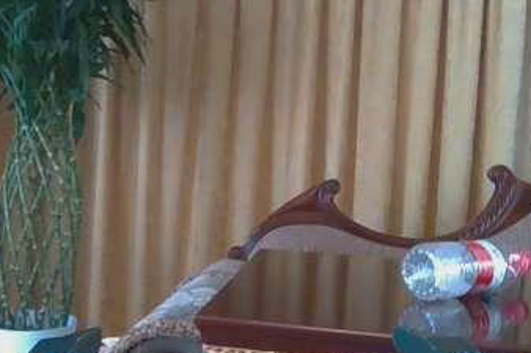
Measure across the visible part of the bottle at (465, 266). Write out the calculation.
Real size: about 6.1 cm
Edges: (465, 240), (467, 294)
Size in the image = sqrt((467 - 465)^2 + (294 - 240)^2) = 54 px
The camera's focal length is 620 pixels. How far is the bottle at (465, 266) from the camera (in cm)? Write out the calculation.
Depth = focal length * real size / size in the image = 620 * 6.1 / 54 = 70.0 cm
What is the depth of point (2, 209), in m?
2.166
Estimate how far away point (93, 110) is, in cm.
282.9
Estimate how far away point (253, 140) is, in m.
2.734
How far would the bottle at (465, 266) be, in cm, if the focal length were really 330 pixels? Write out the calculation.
Depth = focal length * real size / size in the image = 330 * 6.1 / 54 = 37.3 cm
